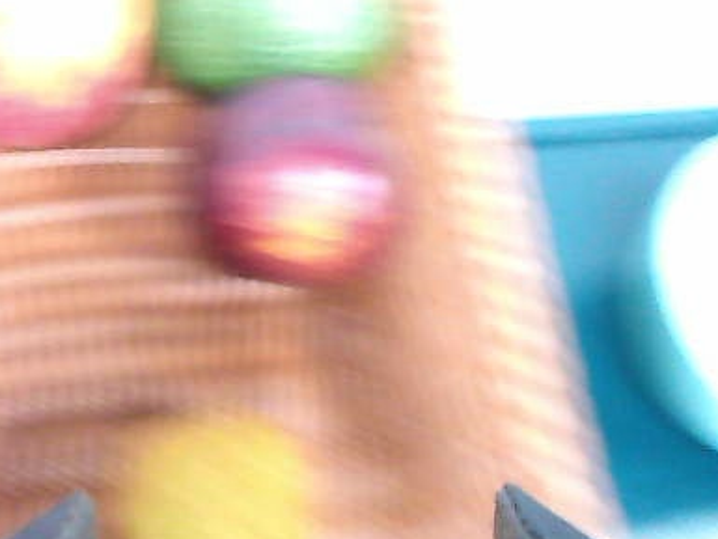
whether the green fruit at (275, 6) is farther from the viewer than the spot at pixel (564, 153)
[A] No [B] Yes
[A] No

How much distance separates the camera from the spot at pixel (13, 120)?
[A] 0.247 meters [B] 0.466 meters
[A] 0.247 meters

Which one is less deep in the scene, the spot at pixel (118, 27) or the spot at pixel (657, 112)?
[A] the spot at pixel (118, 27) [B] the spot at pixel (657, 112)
[A] the spot at pixel (118, 27)

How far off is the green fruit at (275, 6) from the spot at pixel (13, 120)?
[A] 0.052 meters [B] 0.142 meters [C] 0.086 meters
[C] 0.086 meters

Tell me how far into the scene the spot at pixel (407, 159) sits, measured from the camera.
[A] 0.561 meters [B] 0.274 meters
[B] 0.274 meters

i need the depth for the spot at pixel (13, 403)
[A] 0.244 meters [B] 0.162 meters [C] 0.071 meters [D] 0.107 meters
[A] 0.244 meters

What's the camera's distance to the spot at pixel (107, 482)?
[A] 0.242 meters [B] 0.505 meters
[A] 0.242 meters

